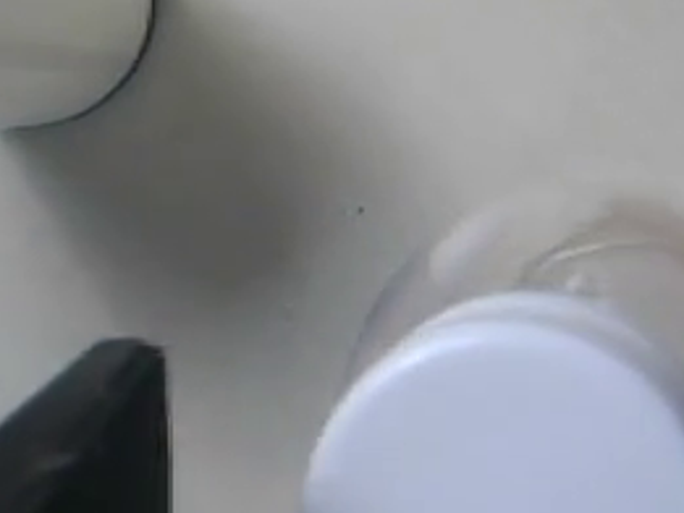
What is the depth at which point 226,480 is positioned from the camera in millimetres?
289

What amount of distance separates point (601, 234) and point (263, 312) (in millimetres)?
75

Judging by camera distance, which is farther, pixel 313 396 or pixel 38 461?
pixel 313 396

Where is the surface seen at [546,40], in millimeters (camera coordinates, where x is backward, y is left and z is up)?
(-262, -42, 44)

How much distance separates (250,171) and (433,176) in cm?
4.1

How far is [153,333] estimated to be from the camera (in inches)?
11.50

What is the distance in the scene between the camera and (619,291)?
26.0 cm

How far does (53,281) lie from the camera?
299mm

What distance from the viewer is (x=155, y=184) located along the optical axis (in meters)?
0.291

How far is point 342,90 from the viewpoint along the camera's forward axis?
0.276 m

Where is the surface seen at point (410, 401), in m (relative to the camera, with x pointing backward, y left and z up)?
(-0.109, -0.006, -0.012)

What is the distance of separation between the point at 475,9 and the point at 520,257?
53mm

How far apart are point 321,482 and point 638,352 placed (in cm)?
2.9

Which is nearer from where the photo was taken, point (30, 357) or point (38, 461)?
point (38, 461)

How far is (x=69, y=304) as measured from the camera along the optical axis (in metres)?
0.298

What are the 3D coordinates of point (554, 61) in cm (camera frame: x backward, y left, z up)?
(-26.1, -4.4, 4.0)

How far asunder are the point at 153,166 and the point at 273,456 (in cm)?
6.8

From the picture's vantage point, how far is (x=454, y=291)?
0.270 metres

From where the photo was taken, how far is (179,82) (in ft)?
0.944
